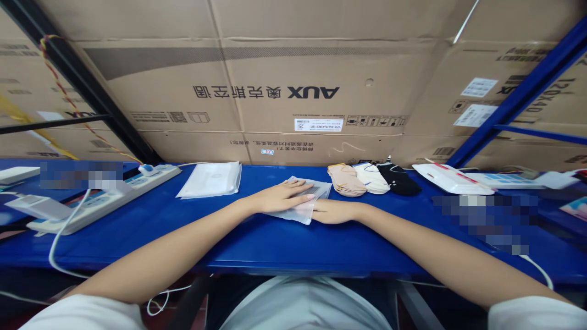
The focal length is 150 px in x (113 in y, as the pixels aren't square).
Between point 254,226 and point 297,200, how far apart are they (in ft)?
0.422

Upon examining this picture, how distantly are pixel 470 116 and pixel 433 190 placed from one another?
1.031ft

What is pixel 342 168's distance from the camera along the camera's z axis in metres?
0.511

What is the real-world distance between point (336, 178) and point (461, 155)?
18.84 inches

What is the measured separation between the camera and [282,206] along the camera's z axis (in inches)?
12.09

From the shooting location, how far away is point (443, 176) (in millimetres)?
458

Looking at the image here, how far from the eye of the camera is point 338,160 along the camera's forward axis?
0.556 m

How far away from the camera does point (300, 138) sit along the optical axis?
1.596 ft

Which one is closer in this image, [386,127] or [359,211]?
[359,211]

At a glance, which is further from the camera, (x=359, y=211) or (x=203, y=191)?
(x=203, y=191)

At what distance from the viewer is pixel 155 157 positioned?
1.912ft

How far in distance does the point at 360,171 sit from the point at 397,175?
0.118 m

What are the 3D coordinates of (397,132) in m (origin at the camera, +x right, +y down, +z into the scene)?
(0.314, -0.137, 0.466)

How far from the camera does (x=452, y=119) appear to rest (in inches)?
17.64

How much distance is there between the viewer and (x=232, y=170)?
20.19 inches

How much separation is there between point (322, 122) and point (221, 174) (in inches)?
15.35

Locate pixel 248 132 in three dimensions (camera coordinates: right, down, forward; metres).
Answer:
(-0.166, -0.142, 0.487)

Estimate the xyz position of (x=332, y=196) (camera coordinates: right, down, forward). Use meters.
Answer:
(0.098, 0.116, 0.415)

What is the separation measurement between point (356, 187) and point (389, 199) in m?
0.117

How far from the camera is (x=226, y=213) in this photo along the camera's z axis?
0.894 feet
